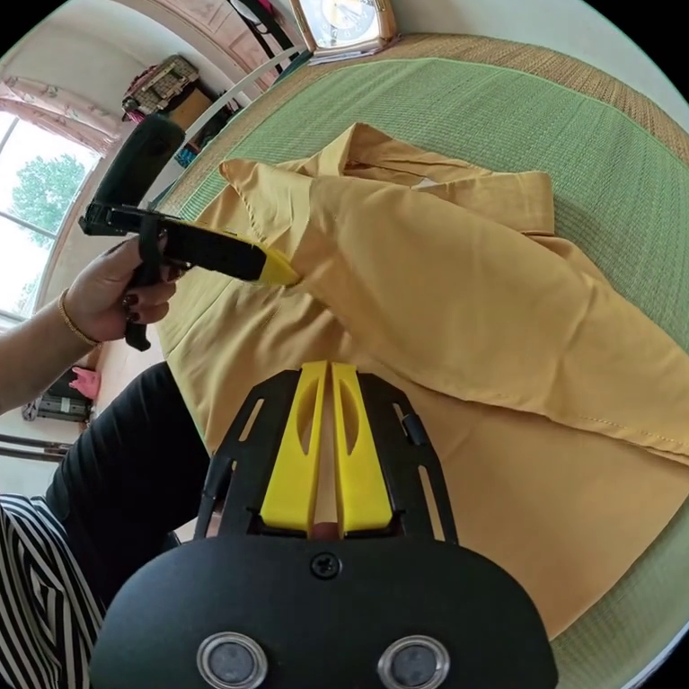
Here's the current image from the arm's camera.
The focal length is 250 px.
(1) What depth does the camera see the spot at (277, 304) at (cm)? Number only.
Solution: 21.7
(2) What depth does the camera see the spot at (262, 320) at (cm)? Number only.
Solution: 21.7
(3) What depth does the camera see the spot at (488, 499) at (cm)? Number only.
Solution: 10.9
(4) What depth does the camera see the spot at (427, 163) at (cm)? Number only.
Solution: 21.2
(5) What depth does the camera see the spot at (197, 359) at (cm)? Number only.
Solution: 23.2
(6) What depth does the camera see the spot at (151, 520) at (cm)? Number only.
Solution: 20.3
